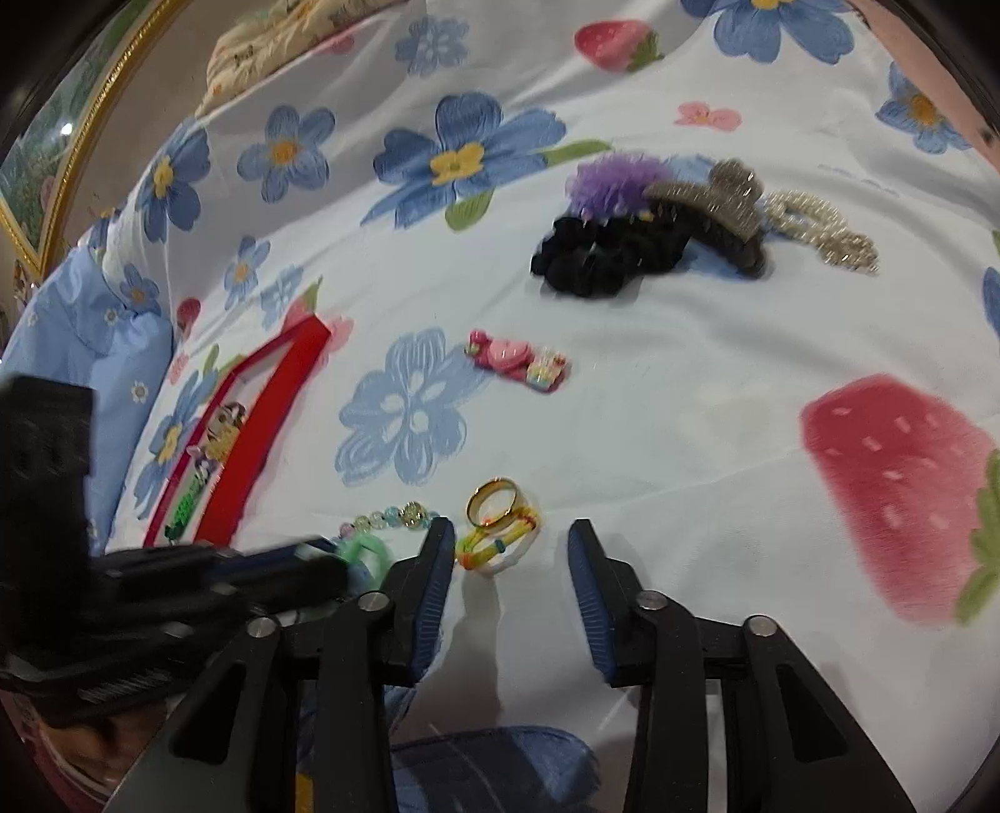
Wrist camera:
Query: Across, is the pink clip near (515,359) bigger than 0.8 centimeters?
[a] No
[b] Yes
Result: [b]
Query: distance from the pink clip near (515,359) to the black scrunchie near (588,258)?
[a] 3.0 centimeters
[b] 6.4 centimeters
[c] 13.9 centimeters
Result: [b]
